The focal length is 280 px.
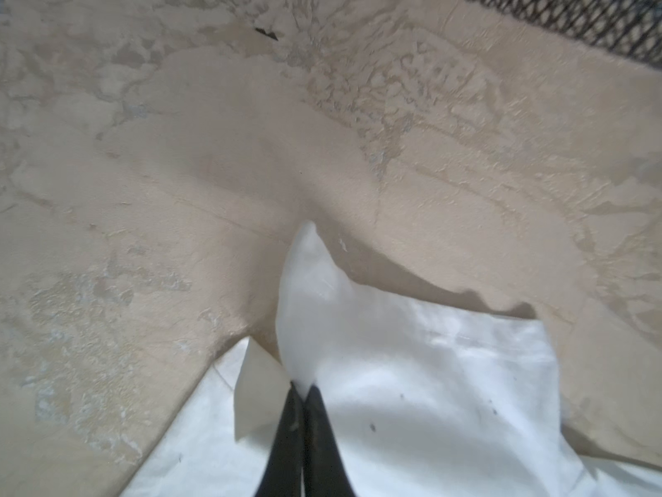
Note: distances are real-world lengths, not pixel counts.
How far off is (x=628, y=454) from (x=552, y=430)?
0.205ft

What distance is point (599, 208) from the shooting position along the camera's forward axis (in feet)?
0.623

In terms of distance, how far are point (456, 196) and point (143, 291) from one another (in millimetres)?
201

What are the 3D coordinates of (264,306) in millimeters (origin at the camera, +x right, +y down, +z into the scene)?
(-43, 33, 170)

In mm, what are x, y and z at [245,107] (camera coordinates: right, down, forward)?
(-53, -81, 164)

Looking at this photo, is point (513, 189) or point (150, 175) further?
point (513, 189)

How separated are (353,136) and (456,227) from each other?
0.271 feet

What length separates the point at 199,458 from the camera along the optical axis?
17.0 cm

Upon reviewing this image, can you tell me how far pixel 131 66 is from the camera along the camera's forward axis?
15.5 centimetres

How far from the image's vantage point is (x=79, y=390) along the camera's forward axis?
6.33 inches

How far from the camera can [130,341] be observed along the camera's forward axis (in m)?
0.163

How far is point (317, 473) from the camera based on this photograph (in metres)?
0.062

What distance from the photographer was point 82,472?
0.536 feet

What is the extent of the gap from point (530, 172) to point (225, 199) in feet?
0.621

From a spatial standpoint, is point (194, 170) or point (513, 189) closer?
point (194, 170)

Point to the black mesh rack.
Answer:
(652, 26)

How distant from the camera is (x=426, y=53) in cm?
17.4
